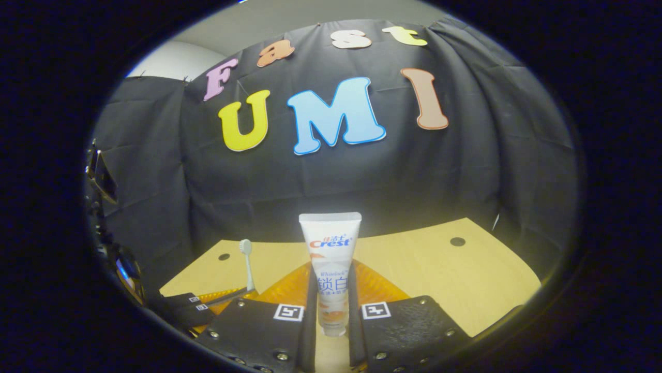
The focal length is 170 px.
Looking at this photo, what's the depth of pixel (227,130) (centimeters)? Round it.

64 cm

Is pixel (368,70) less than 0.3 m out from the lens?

no

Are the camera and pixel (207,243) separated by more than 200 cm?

no

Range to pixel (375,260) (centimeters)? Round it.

42 cm

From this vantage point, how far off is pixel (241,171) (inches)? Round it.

26 in

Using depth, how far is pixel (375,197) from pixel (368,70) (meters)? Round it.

0.60 m

